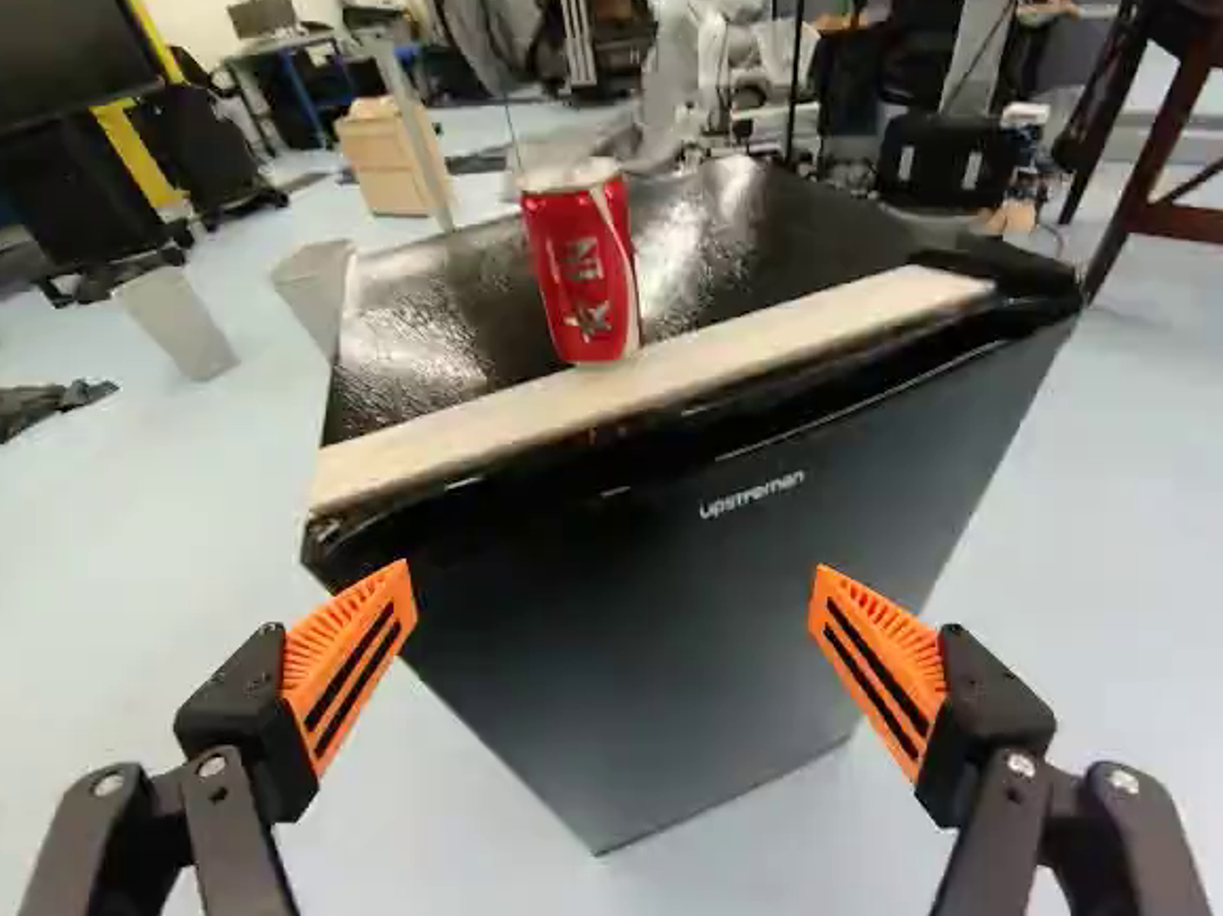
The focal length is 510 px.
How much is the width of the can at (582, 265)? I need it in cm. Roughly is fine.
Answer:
Looks like 5 cm.
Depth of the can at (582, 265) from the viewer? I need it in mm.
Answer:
Approximately 269 mm.
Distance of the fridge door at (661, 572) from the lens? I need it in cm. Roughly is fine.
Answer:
It's roughly 33 cm from the lens.
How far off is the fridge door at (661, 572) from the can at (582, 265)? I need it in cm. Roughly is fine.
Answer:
roughly 19 cm
